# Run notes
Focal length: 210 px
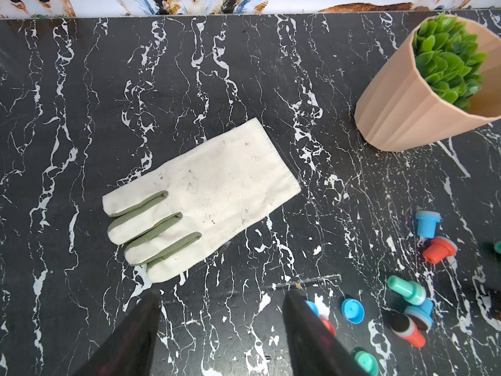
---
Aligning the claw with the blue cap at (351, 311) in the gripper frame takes 169mm right and 176mm down.
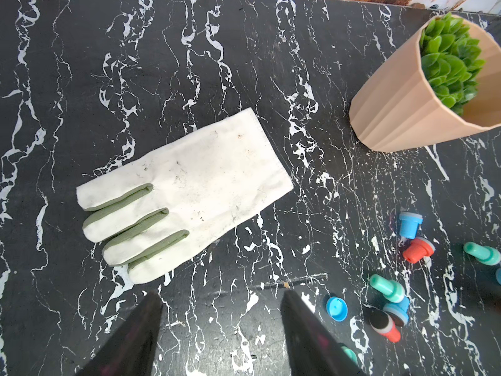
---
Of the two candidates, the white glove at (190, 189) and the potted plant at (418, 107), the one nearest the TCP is the white glove.
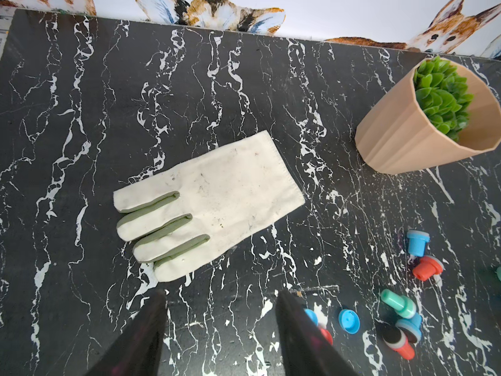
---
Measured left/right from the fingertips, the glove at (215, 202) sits 11mm left.
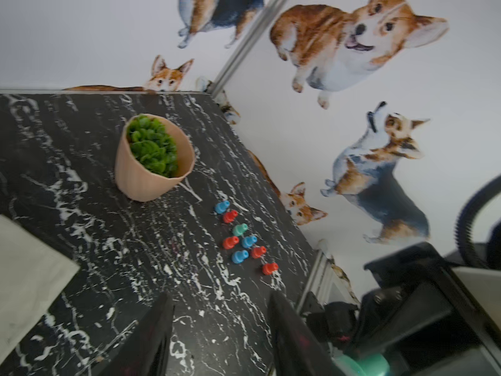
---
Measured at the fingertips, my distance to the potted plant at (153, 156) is 315mm.
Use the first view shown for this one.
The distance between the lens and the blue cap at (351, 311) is 275mm.
